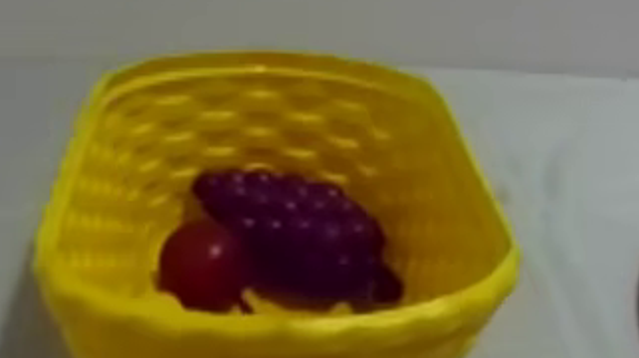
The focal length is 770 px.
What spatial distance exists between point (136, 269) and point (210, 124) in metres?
0.096

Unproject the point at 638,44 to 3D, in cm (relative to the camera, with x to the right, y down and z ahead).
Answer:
(30.6, -13.4, 69.1)

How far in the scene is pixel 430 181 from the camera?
39.1 cm

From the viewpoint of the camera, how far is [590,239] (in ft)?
1.557

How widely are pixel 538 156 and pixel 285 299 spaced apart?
0.832ft

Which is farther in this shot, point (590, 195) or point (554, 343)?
point (590, 195)

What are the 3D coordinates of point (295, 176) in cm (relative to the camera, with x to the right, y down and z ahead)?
(-1.4, -0.2, 45.0)

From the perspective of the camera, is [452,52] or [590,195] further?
[452,52]

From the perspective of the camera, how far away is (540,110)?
627 mm

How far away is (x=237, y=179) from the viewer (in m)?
0.428

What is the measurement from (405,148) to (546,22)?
33.8 cm

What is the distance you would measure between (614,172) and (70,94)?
44.1cm

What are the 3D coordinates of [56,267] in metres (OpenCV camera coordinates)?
(-0.096, 0.031, 0.269)

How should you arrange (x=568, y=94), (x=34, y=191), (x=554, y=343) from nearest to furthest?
1. (x=554, y=343)
2. (x=34, y=191)
3. (x=568, y=94)

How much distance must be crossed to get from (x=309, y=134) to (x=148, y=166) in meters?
0.094

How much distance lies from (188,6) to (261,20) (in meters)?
0.066

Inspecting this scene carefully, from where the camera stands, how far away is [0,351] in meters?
0.373

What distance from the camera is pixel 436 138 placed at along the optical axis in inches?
15.24

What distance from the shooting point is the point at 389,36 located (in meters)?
0.683

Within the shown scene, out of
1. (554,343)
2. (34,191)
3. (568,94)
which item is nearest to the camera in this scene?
(554,343)

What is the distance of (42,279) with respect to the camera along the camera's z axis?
0.270 m

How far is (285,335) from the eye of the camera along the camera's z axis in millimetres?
245

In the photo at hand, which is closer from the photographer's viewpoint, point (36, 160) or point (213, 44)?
point (36, 160)
